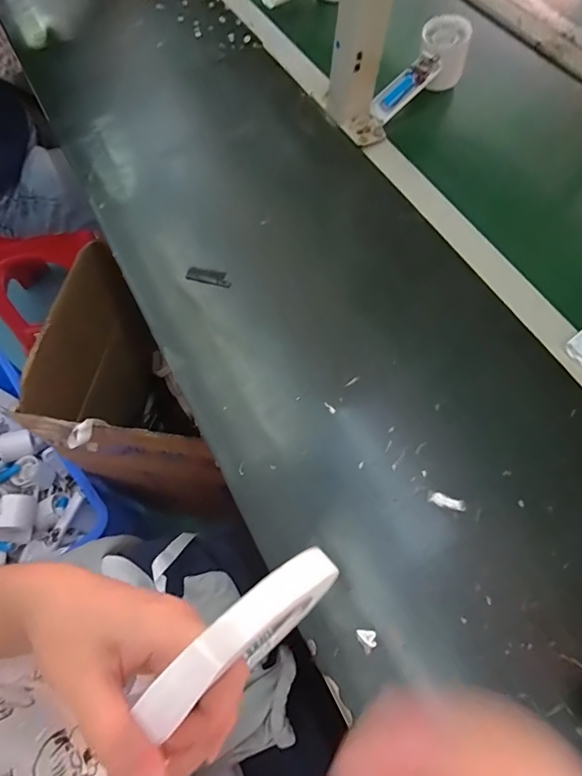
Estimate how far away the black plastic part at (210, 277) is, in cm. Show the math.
Endpoints: (185, 274), (231, 283)
True size ≈ 4.6 cm
Apparent size = √((231 − 185)² + (283 − 274)²) = 47 px
Focal length ≈ 440 px
Depth = focal length × true size / apparent size = 440 × 4.6 / 47 = 43.1 cm
